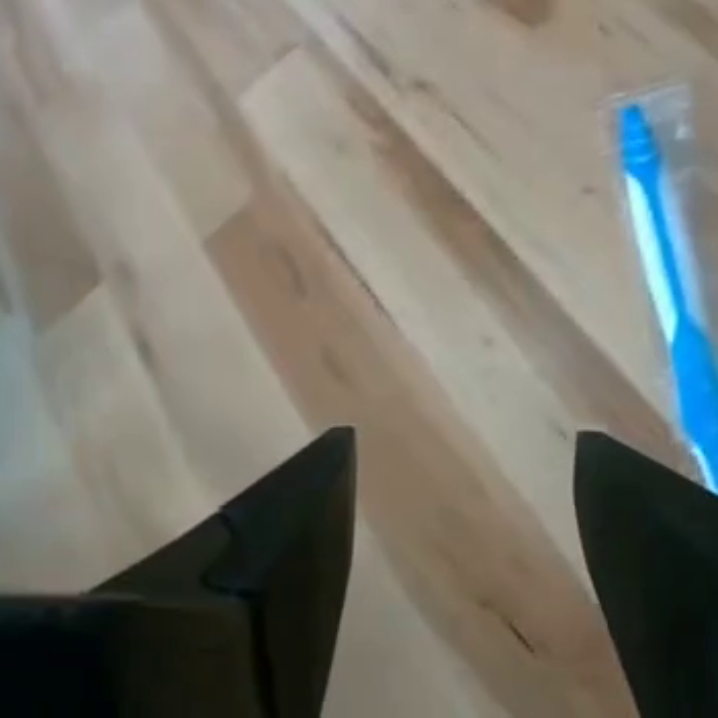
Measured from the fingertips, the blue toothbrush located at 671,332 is 0.11 m away.
